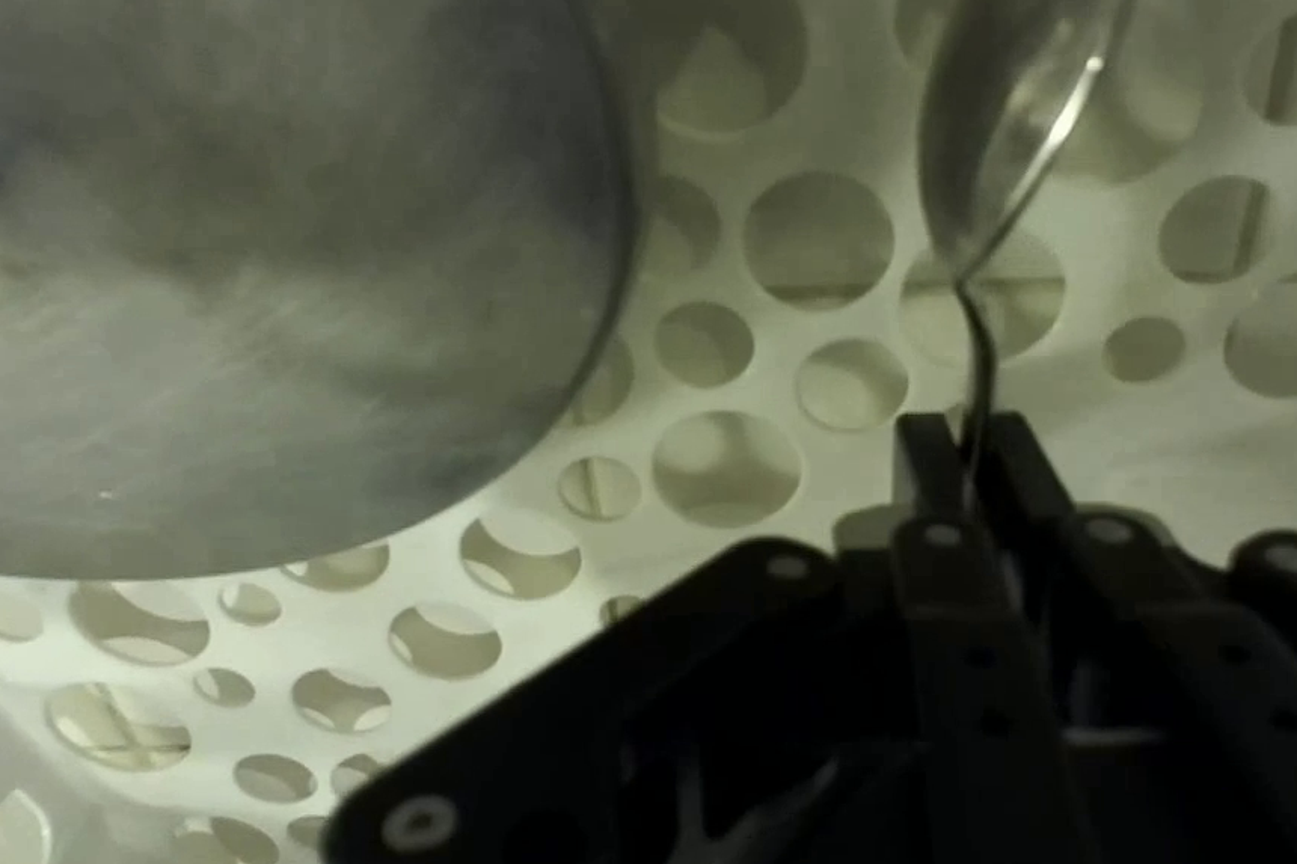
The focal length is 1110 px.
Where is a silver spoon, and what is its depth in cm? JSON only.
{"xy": [1044, 49], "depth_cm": 14.0}
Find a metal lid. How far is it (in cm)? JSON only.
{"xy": [249, 252], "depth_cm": 12.3}
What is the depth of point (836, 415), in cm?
18.2
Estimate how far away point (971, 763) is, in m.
0.083
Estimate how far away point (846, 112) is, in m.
0.152
